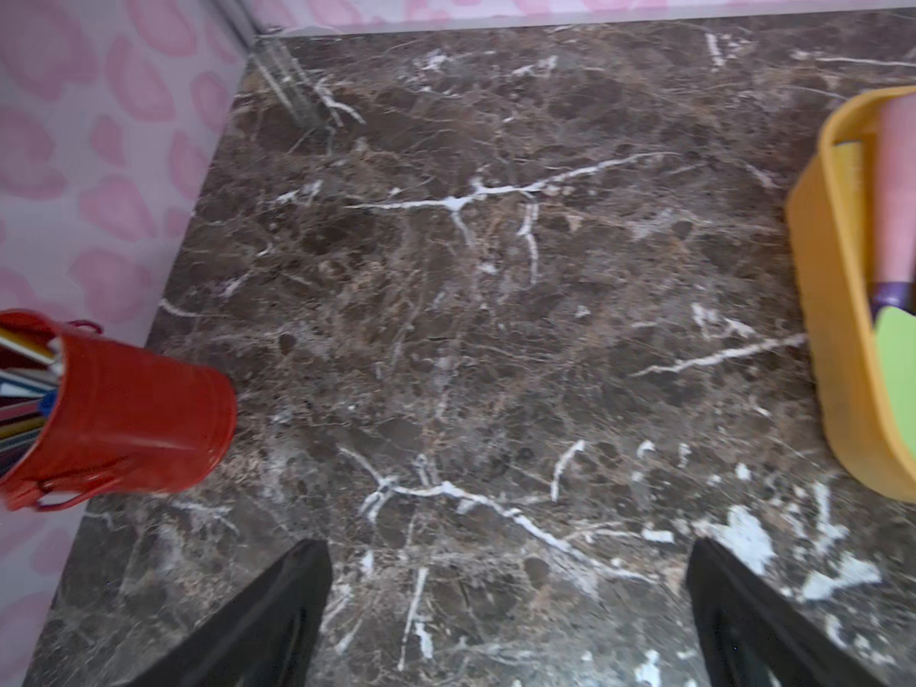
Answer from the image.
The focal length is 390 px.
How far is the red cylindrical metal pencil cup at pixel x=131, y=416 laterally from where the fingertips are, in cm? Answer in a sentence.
Centering the tool tip on the red cylindrical metal pencil cup at pixel x=131, y=416 calls for a sideways translation of 22.2 centimeters left.

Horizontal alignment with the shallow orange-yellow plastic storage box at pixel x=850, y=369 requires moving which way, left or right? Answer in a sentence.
Compared with the jaws, the shallow orange-yellow plastic storage box at pixel x=850, y=369 is off to the right.

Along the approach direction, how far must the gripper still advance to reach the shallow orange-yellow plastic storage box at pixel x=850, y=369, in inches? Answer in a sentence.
The along-axis distance from the fingertips to the shallow orange-yellow plastic storage box at pixel x=850, y=369 works out to 4.8 inches.

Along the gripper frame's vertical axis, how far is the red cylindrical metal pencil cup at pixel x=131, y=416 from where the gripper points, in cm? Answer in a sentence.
The up/down move of the end effector in its own frame that lines it up with the red cylindrical metal pencil cup at pixel x=131, y=416 is 5.2 centimeters down.

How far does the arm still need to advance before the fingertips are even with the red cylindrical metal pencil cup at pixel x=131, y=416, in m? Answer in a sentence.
In the pointing direction, the distance still to close between the jaws and the red cylindrical metal pencil cup at pixel x=131, y=416 is 0.123 meters.

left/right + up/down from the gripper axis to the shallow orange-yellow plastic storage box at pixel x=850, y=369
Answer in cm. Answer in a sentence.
The in-plane displacement from the gripper axis to the shallow orange-yellow plastic storage box at pixel x=850, y=369 amounts to 19.2 centimeters right and 2.1 centimeters down.

